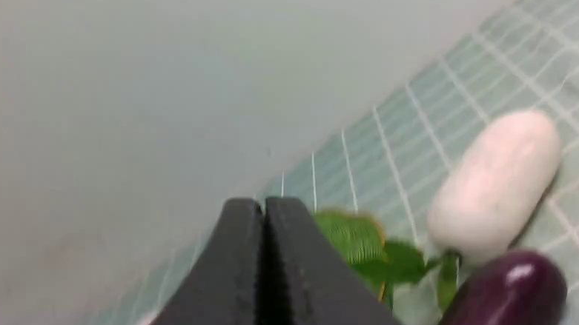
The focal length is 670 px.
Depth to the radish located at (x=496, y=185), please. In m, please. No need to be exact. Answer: It's 0.42 meters away.
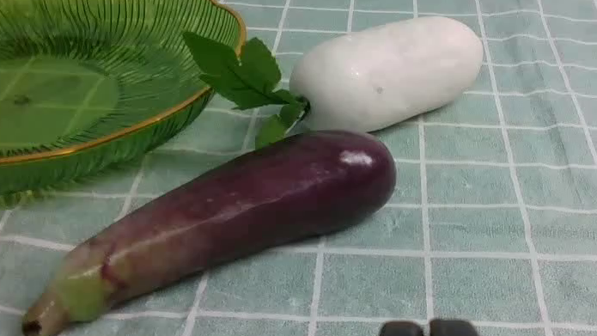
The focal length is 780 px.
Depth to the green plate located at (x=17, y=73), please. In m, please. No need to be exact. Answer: It's 0.47 meters away.
